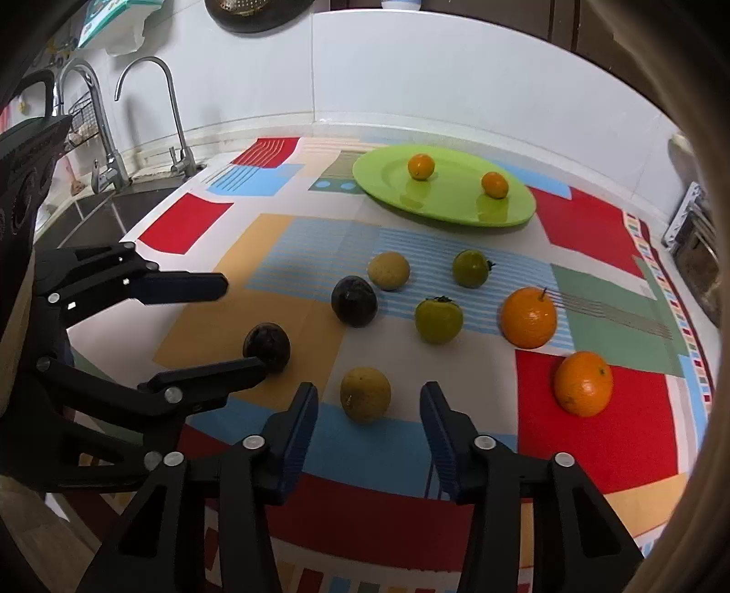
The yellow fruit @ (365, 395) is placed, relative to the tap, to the right in this shot.
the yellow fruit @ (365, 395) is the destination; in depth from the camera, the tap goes closer
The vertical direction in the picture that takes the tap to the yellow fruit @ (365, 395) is down.
